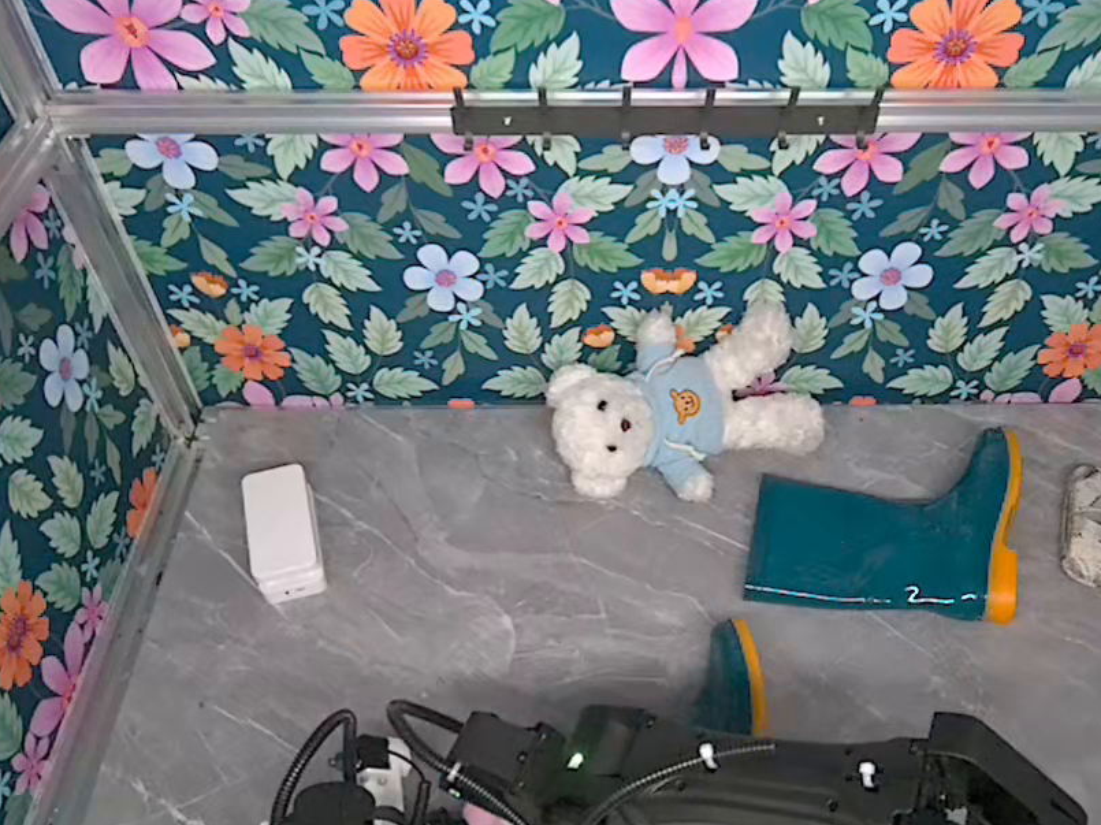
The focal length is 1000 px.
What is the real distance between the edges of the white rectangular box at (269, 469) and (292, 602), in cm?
15.9
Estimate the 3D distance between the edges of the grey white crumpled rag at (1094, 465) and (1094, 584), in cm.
14.6
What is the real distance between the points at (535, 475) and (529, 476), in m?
0.007
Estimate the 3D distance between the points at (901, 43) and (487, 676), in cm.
71.7
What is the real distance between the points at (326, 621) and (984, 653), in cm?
67.8
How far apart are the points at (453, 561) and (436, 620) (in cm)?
7.4
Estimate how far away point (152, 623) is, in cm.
104.8
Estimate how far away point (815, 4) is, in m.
0.889
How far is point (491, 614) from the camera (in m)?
1.052
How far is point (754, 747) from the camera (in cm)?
55.8
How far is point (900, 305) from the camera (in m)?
1.152
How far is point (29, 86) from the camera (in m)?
0.916
